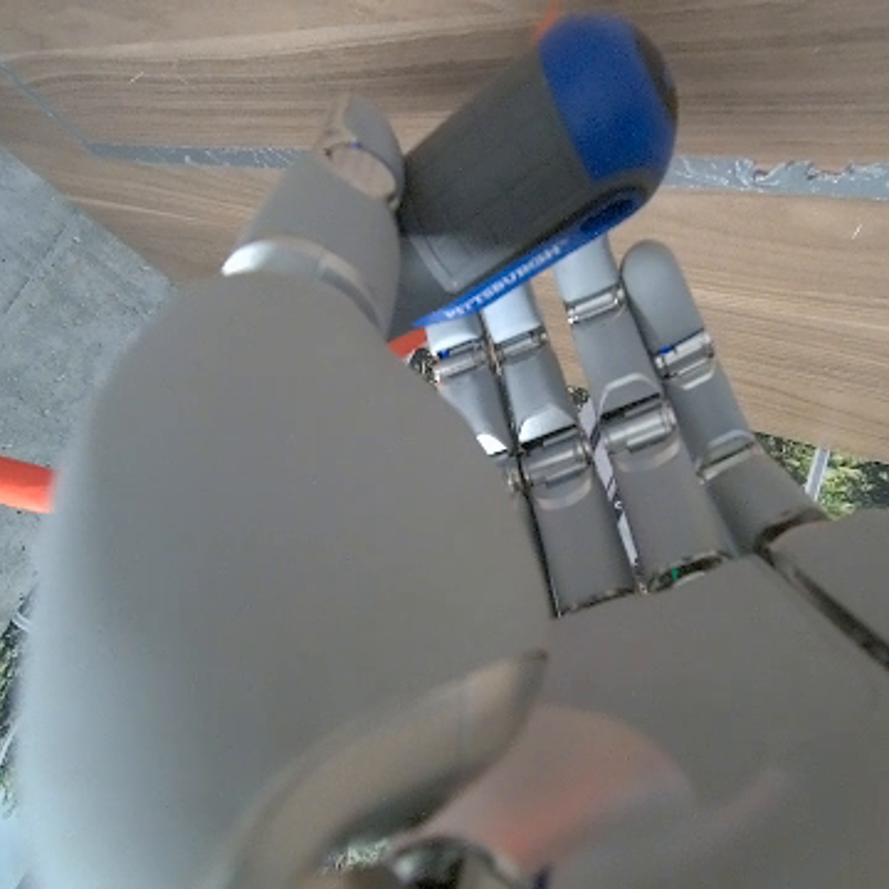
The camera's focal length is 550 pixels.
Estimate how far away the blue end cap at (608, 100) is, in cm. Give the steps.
True size ~ 2.1 cm
Edge pixels: (564, 118), (667, 77)
Size in the image = sqrt((667 - 564)**2 + (118 - 77)**2) = 111 px
Distance from the camera = focal length * true size / size in the image = 550 * 2.1 / 111 = 10.4 cm
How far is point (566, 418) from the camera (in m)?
0.135
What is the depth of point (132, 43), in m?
0.382
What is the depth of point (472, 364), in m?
0.141
